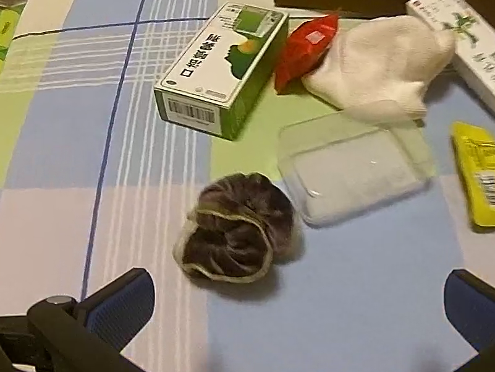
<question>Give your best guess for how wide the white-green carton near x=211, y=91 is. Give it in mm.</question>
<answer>62</answer>
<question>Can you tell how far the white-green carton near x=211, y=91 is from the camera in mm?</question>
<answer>286</answer>
